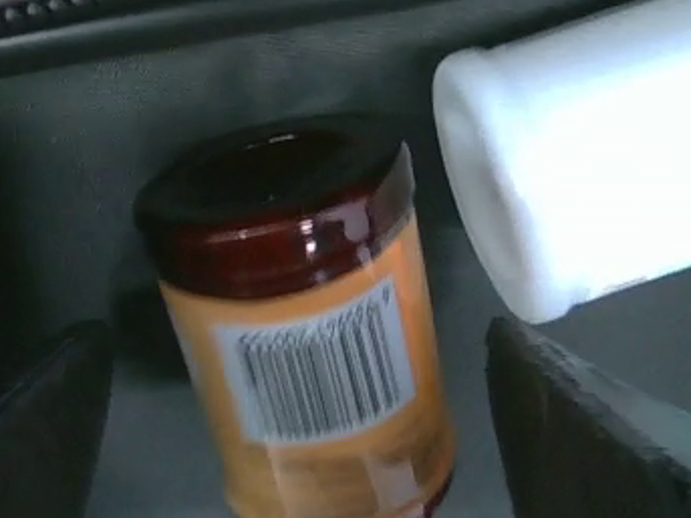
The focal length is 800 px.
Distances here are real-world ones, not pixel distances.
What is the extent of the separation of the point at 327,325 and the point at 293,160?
29 millimetres

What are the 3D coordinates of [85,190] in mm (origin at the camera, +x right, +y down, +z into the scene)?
(-49, -13, 147)

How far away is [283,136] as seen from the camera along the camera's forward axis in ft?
0.459

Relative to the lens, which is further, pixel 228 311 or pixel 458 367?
pixel 458 367

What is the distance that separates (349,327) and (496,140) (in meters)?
0.035

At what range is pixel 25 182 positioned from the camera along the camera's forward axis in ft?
0.475

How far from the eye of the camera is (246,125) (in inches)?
5.79

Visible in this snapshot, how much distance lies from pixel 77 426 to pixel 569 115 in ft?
0.291

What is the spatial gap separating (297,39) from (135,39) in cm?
8.1

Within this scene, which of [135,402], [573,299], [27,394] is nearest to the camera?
[27,394]

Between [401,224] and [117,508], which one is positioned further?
[117,508]

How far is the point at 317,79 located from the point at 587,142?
53 millimetres

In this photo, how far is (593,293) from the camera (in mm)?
125

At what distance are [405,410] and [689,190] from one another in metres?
0.054

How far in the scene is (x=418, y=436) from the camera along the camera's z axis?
131 mm

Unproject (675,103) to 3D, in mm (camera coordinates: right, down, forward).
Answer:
(46, -22, 113)

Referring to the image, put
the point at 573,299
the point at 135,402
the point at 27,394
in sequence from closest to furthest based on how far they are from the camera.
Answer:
1. the point at 27,394
2. the point at 573,299
3. the point at 135,402

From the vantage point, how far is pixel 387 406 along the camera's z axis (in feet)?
0.412

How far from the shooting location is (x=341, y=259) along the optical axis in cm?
11.4

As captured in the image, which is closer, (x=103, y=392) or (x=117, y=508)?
(x=103, y=392)

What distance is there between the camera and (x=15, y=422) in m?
0.099

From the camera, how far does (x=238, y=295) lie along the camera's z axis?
0.115 meters

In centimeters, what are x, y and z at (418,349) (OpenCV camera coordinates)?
(1.1, 1.4, 12.8)
